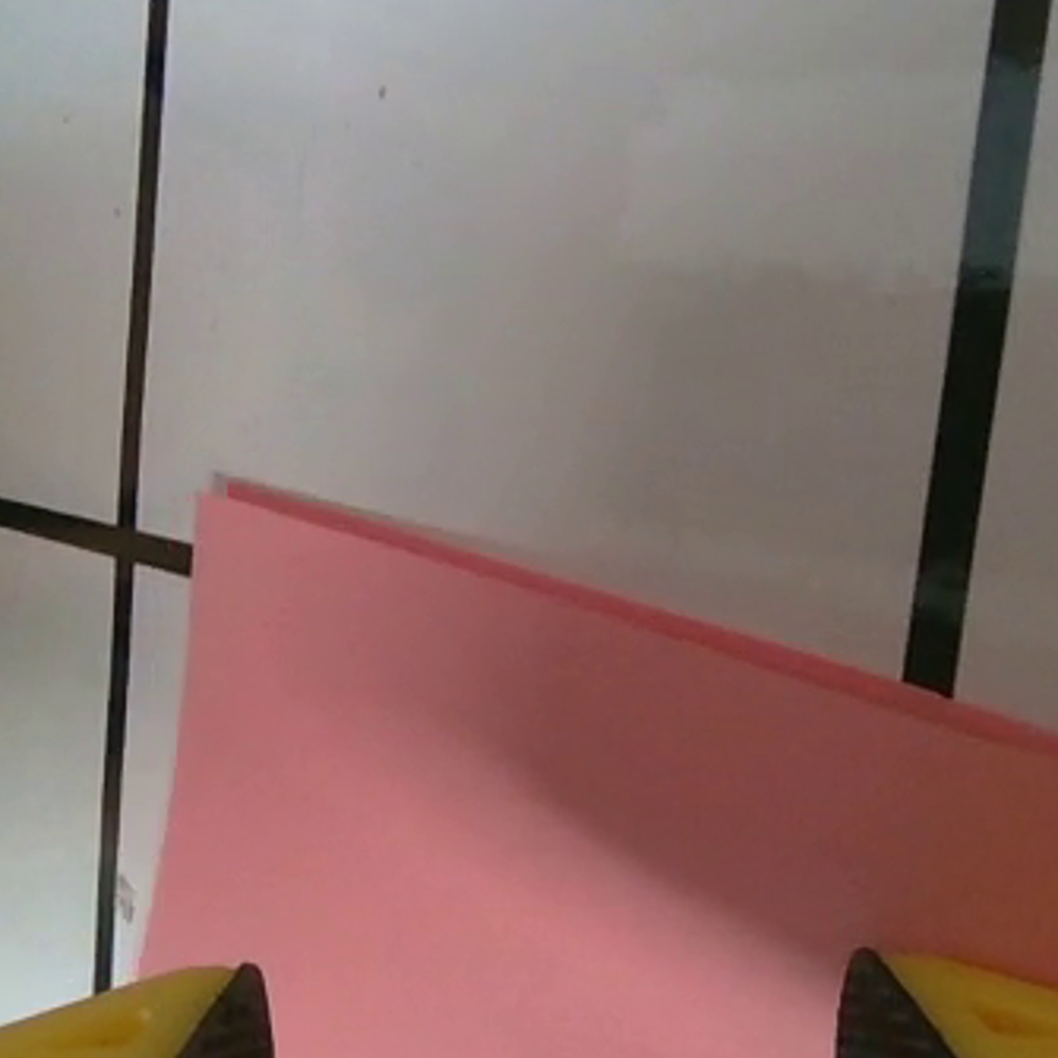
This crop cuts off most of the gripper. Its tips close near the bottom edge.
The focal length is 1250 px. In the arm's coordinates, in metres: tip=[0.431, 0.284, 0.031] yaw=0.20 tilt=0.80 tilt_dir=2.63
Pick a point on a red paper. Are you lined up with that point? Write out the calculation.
Red paper: pixel (547, 844)
Spot straight below the gripper: (663, 977)
Error right in the picture ≈ -0.011 m
Error up in the picture ≈ 0.010 m
Picture right, in the arm's axes = (cos(yaw), sin(yaw)) = (cos(0.20), sin(0.20)) = (0.980, 0.199)
Picture up, in the arm's axes = (-sin(yaw), cos(yaw)) = (-0.199, 0.980)
Move = error right × picture right + error up × picture up = -0.011 × (0.980, 0.199) + 0.010 × (-0.199, 0.980) = (-0.013, 0.008) m
Target = tip + move = (0.431, 0.284) + (-0.013, 0.008) = (0.418, 0.292) m
Length of the move = √((-0.013)² + 0.008²) = 0.015 m
Lined up (within 0.02 m)? 0.015 < 0.02, so yes
